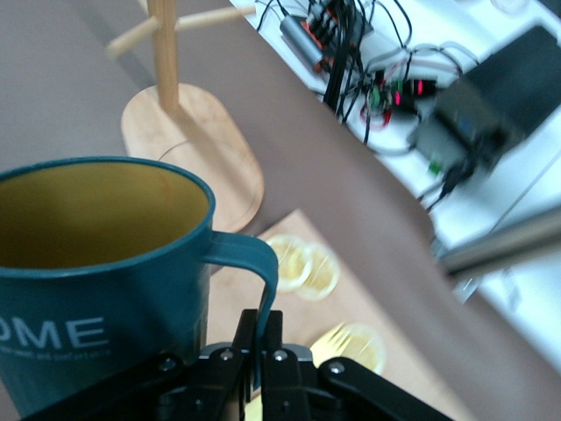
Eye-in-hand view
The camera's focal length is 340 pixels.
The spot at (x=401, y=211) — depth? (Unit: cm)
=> about 45.9 centimeters
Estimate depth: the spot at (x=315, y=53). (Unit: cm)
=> about 52.0 centimeters
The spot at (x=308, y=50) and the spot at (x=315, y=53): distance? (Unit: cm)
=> about 1.3 centimeters
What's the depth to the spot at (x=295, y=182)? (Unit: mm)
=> about 436 millimeters
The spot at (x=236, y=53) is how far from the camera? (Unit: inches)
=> about 19.7 inches
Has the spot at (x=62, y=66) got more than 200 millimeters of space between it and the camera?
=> yes
